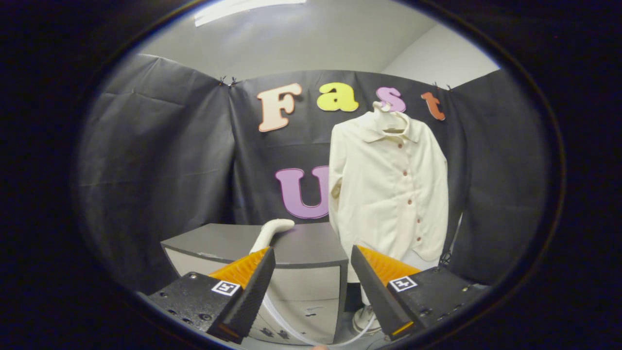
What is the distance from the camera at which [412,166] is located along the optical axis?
446 millimetres

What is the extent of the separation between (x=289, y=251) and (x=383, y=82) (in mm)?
1144

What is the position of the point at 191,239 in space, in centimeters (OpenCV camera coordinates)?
(-38.0, 20.6, 34.6)

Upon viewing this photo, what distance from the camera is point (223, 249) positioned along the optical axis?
1.039 ft

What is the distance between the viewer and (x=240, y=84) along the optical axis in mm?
758

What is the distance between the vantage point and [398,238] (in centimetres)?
42.6

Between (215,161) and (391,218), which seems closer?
(391,218)

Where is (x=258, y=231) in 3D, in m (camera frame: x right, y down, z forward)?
(-0.189, 0.193, 0.491)

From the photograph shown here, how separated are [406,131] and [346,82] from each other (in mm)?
617

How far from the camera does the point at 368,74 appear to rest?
77.4cm

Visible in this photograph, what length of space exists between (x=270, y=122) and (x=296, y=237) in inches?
26.43

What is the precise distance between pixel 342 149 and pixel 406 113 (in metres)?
0.683

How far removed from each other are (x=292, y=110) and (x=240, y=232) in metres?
0.714

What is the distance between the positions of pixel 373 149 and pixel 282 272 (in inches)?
17.62

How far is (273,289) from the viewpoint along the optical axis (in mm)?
280

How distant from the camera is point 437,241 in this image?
0.412 metres

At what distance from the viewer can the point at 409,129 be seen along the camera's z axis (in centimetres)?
44.5

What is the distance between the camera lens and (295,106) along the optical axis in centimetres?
77.6

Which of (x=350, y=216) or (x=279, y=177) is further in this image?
(x=279, y=177)

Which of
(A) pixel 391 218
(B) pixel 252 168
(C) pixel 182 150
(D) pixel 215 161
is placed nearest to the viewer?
(A) pixel 391 218

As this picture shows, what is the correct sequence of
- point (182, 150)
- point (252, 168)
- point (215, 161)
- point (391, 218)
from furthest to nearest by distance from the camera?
point (252, 168), point (215, 161), point (182, 150), point (391, 218)

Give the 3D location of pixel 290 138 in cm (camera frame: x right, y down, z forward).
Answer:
(-12.6, -25.4, 78.5)

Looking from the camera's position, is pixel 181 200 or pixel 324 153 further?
pixel 324 153
